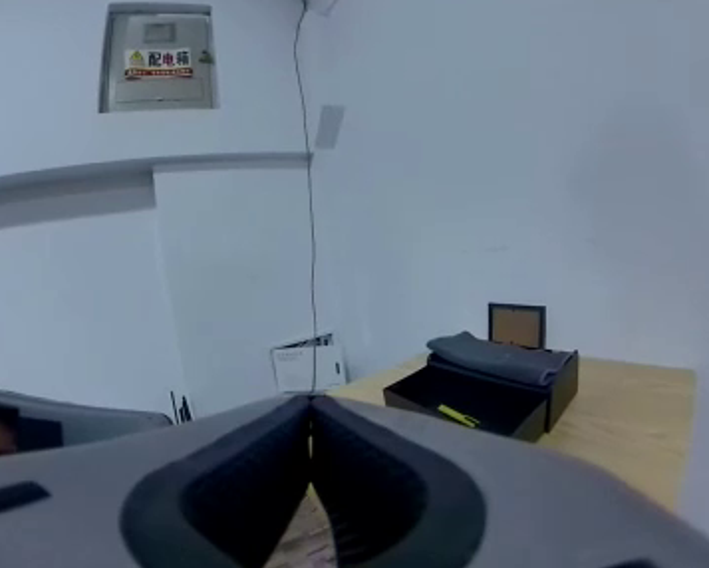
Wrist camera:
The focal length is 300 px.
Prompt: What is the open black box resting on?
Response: A light wooden tabletop

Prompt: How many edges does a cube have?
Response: Twelve

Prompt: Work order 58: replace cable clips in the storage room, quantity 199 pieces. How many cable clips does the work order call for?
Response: The work order calls for 199 pieces.

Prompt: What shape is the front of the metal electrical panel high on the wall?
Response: Rectangular

Prompt: Are the camera and the spot at pixel (199, 366) less than 200 cm apart? (Y/N)
Response: Y

Prompt: Determine whether the spot at pixel (247, 245) or the box located at (487, 388) is closer to the camera.
Response: The box located at (487, 388) is closest.

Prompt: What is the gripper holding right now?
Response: Nothing

